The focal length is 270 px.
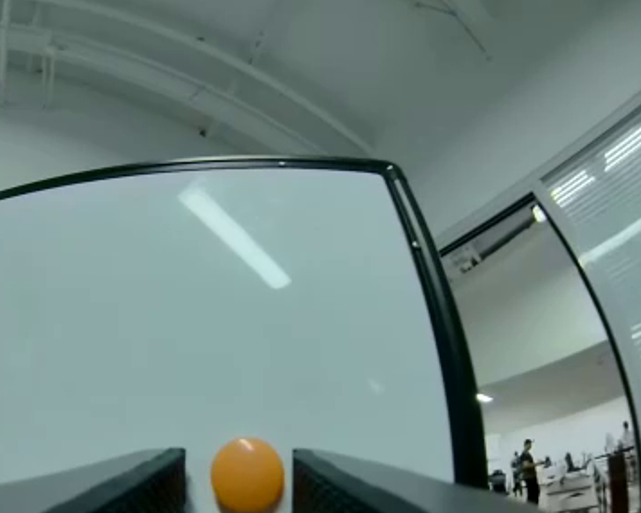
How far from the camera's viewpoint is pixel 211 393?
0.109m

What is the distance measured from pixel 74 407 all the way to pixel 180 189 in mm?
169

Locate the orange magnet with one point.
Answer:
(245, 477)

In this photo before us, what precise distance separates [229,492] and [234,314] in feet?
0.286

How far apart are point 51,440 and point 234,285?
0.439ft

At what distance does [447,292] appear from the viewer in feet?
0.599

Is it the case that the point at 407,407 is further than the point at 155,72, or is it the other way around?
the point at 155,72

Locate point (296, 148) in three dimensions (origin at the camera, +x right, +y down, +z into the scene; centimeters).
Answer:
(-14.6, -76.8, 194.1)

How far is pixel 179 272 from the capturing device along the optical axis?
147mm

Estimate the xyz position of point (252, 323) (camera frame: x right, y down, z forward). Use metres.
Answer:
(-0.035, 0.035, 0.137)

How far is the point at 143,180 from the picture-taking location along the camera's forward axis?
0.195 meters

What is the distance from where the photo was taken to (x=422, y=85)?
188.0 cm

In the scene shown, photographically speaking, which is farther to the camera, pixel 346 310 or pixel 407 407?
pixel 346 310

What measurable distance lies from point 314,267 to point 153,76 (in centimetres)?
184.1

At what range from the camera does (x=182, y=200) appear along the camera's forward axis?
0.608ft

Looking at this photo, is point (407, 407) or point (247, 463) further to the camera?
point (407, 407)

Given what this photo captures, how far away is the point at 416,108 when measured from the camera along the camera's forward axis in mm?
1893

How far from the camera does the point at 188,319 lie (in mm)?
130
